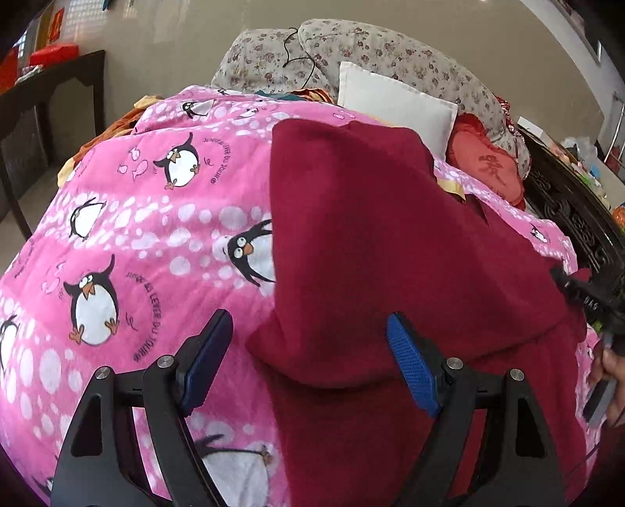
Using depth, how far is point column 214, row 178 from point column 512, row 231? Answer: It comes to 14.3 inches.
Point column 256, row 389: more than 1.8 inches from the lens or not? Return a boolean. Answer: True
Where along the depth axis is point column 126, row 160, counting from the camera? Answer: I'd say 6.8 inches.
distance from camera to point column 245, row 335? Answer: 4.9 inches.
